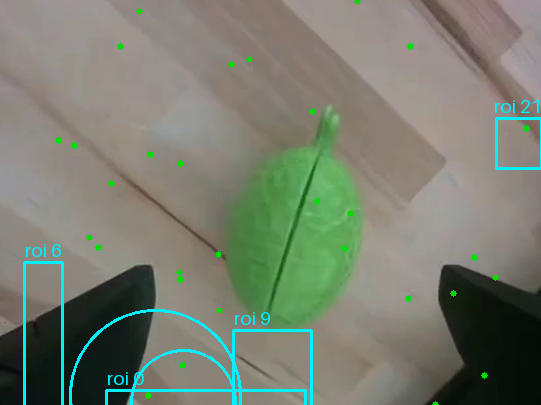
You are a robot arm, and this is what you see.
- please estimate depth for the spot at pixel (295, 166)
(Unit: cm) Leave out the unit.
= 14.2
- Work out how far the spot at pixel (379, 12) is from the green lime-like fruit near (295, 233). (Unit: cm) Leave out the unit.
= 9.5
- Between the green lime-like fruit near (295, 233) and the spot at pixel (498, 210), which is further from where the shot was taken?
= spot at pixel (498, 210)
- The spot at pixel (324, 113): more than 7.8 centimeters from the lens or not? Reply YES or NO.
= YES
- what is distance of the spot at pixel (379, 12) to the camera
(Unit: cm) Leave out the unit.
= 16.6
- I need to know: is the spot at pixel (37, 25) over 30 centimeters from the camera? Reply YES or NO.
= NO
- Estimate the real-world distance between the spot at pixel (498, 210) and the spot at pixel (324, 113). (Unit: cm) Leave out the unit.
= 9.2
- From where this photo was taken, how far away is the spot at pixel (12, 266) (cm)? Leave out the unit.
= 17.6
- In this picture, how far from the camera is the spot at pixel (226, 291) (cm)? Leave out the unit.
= 18.7
